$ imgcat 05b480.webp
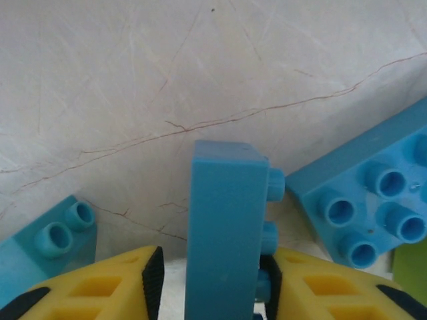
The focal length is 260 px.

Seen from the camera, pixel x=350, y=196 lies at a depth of 3.1 in.
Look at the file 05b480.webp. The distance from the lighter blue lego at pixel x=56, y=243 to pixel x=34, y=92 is 2.0 in.
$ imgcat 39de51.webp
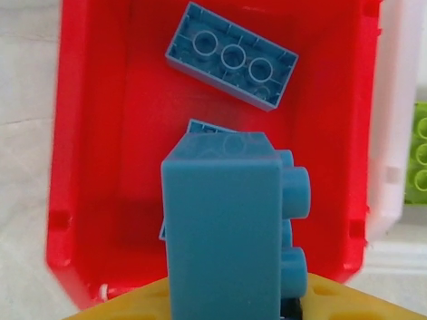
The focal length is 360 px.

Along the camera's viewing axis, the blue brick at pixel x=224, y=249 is 2.4 in out.
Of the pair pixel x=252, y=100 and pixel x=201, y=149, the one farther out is pixel x=252, y=100.
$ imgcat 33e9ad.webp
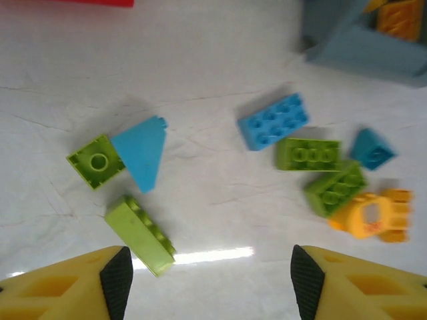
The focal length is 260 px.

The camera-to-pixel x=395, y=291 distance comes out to 2.4 in.
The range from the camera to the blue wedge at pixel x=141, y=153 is 7.6 in.
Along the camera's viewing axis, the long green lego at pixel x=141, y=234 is 7.8 in out.
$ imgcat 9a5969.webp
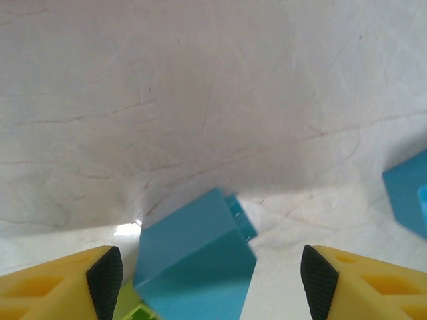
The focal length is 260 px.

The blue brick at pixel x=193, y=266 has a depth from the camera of 3.2 in.
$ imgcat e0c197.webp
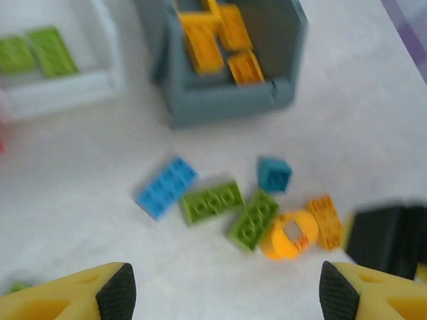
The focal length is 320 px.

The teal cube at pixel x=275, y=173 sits 14.6 in from the camera.
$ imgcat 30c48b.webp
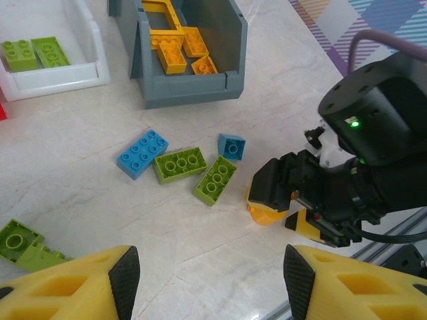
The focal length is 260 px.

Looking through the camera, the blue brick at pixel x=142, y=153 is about 12.9 in away.
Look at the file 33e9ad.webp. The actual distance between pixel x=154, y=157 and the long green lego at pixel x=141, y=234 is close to 2.4 in.
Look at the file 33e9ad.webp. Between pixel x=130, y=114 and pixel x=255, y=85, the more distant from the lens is pixel x=255, y=85.
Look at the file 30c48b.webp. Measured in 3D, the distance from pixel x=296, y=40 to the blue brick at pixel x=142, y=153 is 18.9 in.
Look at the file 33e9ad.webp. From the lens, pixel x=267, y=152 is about 10.3 in away.
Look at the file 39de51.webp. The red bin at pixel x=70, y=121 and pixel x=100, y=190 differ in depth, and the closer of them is the red bin at pixel x=70, y=121.
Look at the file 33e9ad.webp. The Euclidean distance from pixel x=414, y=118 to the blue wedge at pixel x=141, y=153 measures 13.3 in.
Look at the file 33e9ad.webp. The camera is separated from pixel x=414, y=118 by 12.8 in.
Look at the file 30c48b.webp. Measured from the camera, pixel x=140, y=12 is 11.7 in away.
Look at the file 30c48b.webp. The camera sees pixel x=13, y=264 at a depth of 9.3 in.
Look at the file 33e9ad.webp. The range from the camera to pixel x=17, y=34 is 7.5 in.
